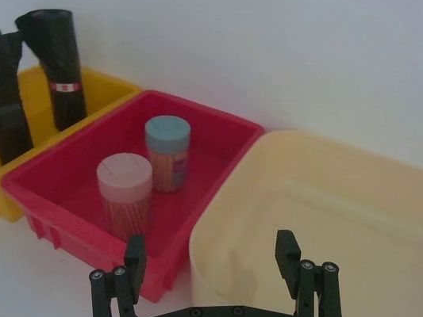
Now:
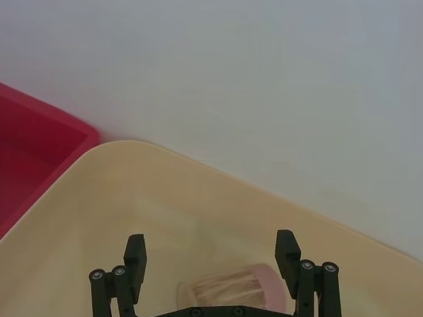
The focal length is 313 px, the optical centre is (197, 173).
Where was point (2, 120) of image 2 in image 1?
[191, 126]
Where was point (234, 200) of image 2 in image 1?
[378, 173]
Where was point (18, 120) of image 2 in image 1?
[203, 124]
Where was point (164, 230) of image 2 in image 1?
[315, 204]
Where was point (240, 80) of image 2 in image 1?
[385, 70]
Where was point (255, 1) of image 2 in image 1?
[399, 9]
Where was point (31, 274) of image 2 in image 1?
[226, 224]
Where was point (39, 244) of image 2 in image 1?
[233, 200]
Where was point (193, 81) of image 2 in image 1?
[344, 77]
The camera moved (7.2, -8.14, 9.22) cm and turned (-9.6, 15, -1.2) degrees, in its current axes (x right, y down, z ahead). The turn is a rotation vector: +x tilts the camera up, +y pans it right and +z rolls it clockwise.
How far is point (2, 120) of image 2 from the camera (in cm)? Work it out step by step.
In image 1: (191, 126)
Lens distortion: small
Without the rotation = (191, 126) rotated by (9.6, -15, 1.2) degrees = (106, 66)
Shift in x = 106 − 2 = 104 px
Pixels from centre = 106 − 197 = -91 px
Depth = (focal length × move right − pixels from centre × move ahead) / shift = (313 × 7.2 − (-91) × 9.22) / 104 = (2253.6 − (-839.02)) / 104 = 3092.62 / 104 = 29.7 cm
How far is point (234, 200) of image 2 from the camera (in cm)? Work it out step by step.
In image 1: (378, 173)
Lens distortion: small
Without the rotation = (378, 173) rotated by (9.6, -15, 1.2) degrees = (283, 125)
Shift in y = 125 − 200 = -75 px
Pixels from centre = 125 − 173 = -48 px
Depth = (focal length × move down − pixels from centre × move ahead) / shift = (313 × (-8.14) − (-48) × 9.22) / (-75) = (-2547.82 − (-442.56)) / (-75) = -2105.26 / (-75) = 28.1 cm
